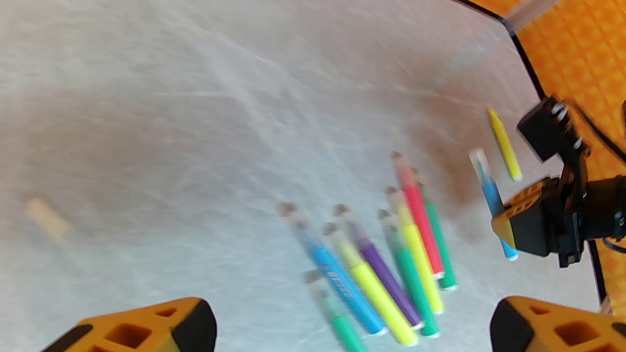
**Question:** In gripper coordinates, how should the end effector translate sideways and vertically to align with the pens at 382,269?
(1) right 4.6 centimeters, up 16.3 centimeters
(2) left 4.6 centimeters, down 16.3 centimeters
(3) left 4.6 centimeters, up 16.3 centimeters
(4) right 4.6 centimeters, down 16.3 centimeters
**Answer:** (4) right 4.6 centimeters, down 16.3 centimeters

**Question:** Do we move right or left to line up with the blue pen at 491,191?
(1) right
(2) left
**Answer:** (1) right

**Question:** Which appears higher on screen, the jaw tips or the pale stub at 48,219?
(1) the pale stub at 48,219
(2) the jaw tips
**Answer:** (1) the pale stub at 48,219

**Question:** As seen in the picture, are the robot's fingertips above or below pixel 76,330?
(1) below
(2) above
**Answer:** (2) above

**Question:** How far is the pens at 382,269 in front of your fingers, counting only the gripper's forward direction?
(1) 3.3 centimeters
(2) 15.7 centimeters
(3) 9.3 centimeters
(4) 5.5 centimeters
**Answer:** (2) 15.7 centimeters

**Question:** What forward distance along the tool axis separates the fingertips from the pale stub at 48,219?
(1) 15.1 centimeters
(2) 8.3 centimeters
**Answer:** (2) 8.3 centimeters

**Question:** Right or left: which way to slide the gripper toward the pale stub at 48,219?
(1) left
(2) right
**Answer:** (1) left

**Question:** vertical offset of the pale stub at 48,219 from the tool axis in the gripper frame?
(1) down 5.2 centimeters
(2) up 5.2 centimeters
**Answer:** (1) down 5.2 centimeters

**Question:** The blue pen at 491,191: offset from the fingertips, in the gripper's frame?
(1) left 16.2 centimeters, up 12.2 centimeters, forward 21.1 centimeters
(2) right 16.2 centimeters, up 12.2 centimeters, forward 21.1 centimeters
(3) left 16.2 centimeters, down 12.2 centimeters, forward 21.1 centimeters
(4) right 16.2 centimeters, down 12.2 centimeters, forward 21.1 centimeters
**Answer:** (4) right 16.2 centimeters, down 12.2 centimeters, forward 21.1 centimeters

